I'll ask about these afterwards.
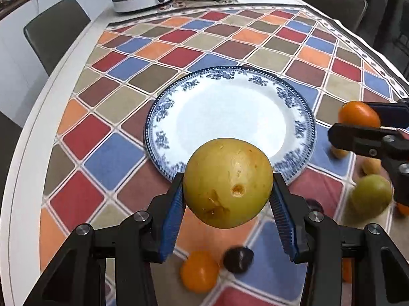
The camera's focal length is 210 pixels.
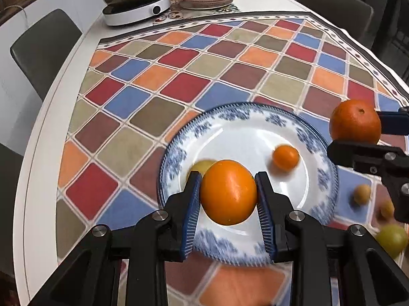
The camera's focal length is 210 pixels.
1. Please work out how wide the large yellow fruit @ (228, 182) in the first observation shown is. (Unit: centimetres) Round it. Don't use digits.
Four centimetres
